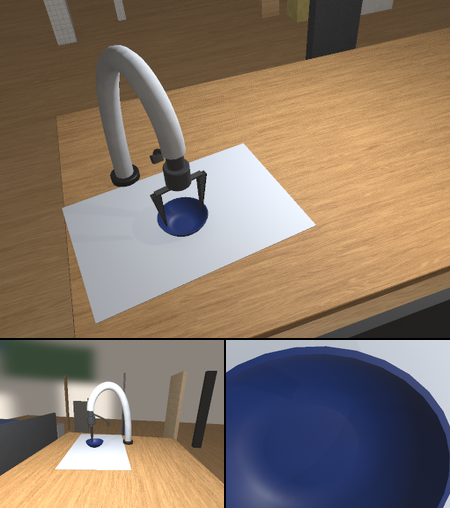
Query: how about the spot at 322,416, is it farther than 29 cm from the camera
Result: no
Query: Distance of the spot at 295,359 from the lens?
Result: It's roughly 13.2 cm from the lens.
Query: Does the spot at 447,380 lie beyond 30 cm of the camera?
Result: no
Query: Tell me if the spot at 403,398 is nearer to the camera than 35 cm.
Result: yes
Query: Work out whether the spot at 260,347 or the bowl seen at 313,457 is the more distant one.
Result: I think the bowl seen at 313,457.
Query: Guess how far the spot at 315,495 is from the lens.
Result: 20.2 cm, roughly.
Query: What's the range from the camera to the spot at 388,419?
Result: 17.1 cm or so.
